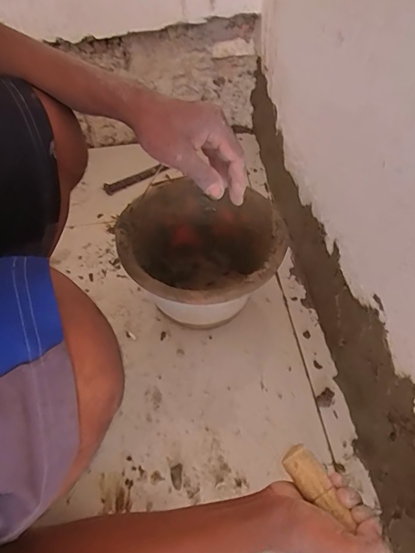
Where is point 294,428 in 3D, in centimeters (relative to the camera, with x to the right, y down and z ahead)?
(12.5, 21.9, 60.2)

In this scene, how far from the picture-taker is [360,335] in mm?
561

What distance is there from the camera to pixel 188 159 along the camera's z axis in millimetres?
406

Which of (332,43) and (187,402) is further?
(187,402)

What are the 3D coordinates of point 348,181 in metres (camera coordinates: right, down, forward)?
(0.181, -0.122, 0.538)

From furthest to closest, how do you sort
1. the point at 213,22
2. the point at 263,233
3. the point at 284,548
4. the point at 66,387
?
the point at 213,22 > the point at 263,233 > the point at 284,548 > the point at 66,387

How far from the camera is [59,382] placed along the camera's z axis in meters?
0.243

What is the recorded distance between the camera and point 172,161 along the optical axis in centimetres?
40.7

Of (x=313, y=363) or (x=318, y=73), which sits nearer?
(x=318, y=73)

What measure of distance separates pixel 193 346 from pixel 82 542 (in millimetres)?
357

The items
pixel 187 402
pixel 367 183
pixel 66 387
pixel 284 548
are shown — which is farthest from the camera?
pixel 187 402

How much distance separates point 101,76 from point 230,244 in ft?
1.342

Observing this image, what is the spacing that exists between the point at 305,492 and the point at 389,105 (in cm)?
40.4

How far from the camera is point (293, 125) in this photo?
754 millimetres

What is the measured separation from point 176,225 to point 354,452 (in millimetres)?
481

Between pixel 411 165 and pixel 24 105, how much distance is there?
0.366m

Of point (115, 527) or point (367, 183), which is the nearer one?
point (115, 527)

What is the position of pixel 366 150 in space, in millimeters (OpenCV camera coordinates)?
(185, -148, 490)

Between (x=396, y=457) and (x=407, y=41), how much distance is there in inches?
17.54

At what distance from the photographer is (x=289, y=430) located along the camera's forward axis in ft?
1.972

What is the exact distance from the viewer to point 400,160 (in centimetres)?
41.5

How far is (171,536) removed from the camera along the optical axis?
0.373 meters

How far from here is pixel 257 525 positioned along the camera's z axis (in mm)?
385
